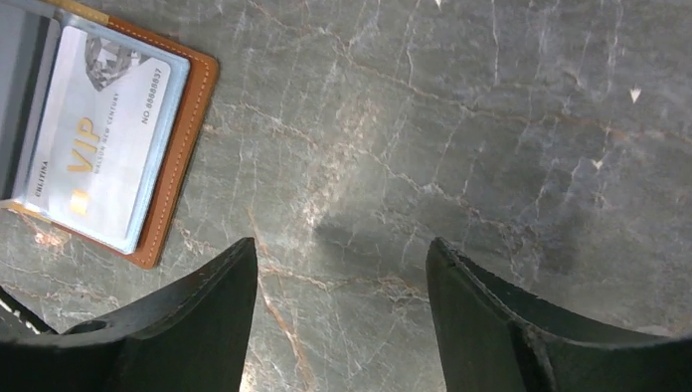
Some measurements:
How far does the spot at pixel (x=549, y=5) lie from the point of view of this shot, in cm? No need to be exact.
14
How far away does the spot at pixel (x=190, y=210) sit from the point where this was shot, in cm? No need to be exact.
20
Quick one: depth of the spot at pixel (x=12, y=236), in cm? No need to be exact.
24
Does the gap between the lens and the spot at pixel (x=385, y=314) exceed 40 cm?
no
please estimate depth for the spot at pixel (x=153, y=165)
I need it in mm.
192
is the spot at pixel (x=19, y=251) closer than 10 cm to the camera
no
